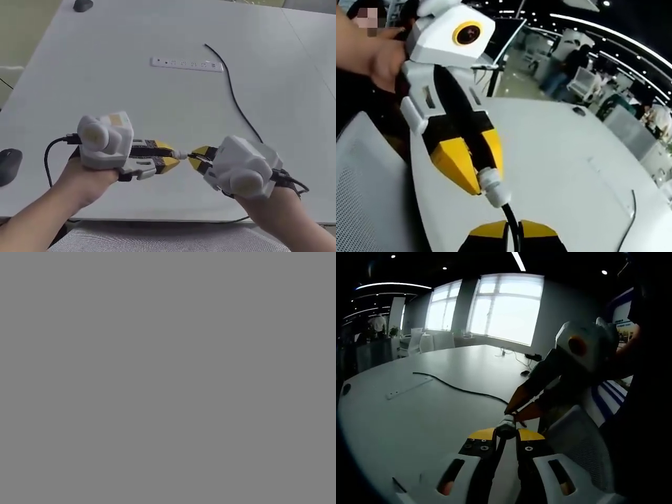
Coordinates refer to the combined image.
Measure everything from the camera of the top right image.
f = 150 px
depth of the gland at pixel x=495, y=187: 10.9 centimeters.
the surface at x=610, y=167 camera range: 53.6 centimeters.
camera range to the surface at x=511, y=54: 466.7 centimeters.
